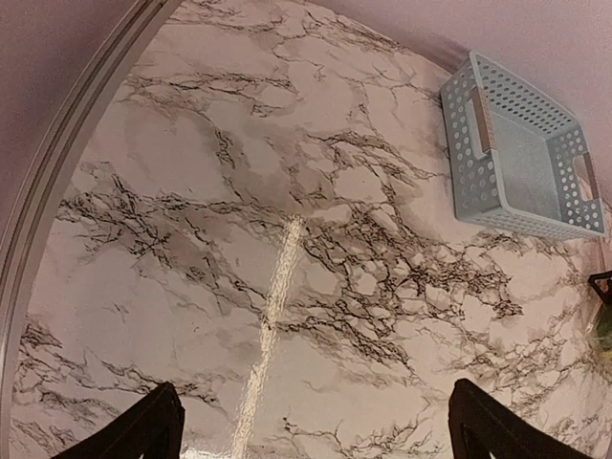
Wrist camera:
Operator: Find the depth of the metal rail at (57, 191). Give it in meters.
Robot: About 0.227 m.
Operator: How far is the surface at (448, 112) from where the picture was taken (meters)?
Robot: 0.369 m or so.
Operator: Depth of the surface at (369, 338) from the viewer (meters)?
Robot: 0.293 m from the camera.
